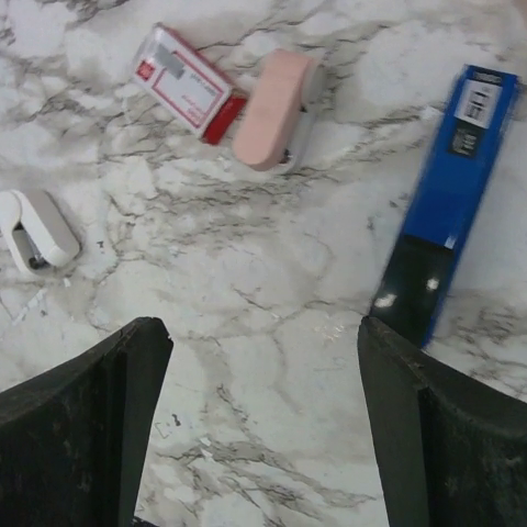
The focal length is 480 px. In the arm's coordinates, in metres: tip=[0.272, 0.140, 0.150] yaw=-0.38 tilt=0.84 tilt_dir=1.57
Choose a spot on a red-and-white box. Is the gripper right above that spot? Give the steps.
Red-and-white box: pixel (202, 98)
Where the gripper would land: (357, 274)
Error right in the picture: about -0.087 m
Error up in the picture: about 0.103 m
Picture right, in the arm's axes = (cos(yaw), sin(yaw)) = (cos(-0.38), sin(-0.38)) = (0.929, -0.371)
Picture up, in the arm's axes = (-sin(yaw), cos(yaw)) = (0.371, 0.929)
Move = error right * picture right + error up * picture up = -0.087 * (0.929, -0.371) + 0.103 * (0.371, 0.929) = (-0.043, 0.128) m
Goal = tip + move = (0.272, 0.140) + (-0.043, 0.128) = (0.229, 0.268) m
Distance to move = sqrt((-0.043)^2 + 0.128^2) = 0.135 m
Lined up (within 0.02 m)? 0.135 >= 0.02, so no
